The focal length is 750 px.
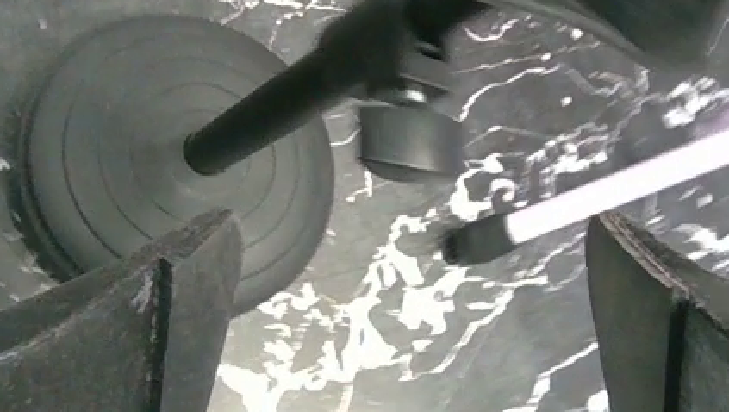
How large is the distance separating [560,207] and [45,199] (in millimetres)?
193

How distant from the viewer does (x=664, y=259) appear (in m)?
0.108

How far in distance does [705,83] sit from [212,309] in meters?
0.442

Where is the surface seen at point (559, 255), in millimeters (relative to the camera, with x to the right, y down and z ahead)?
(98, 25, 370)

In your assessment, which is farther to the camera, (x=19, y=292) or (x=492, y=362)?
(x=492, y=362)

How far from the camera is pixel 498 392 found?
331 millimetres

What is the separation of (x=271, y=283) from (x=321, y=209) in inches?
1.47

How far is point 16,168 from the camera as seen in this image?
0.827 feet

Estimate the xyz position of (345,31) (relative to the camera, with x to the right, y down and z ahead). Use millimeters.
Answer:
(-4, -39, 168)

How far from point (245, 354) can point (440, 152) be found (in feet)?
0.484

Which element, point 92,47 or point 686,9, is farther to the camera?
point 92,47

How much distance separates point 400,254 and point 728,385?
0.811 ft

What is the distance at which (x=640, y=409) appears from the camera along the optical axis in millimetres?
109

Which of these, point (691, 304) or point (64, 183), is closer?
point (691, 304)

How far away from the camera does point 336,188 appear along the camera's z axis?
31.2cm

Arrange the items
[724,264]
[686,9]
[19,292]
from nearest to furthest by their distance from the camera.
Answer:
[686,9] < [19,292] < [724,264]

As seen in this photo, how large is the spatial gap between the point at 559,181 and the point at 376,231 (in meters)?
0.118

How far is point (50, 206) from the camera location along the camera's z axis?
0.830 feet

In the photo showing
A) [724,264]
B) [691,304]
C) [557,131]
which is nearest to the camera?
[691,304]

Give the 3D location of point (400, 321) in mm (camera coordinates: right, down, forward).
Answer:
(16, 47, 314)

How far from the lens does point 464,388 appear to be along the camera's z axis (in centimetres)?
32.2

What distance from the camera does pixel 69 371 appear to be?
0.088 m

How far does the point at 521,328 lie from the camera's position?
347 millimetres
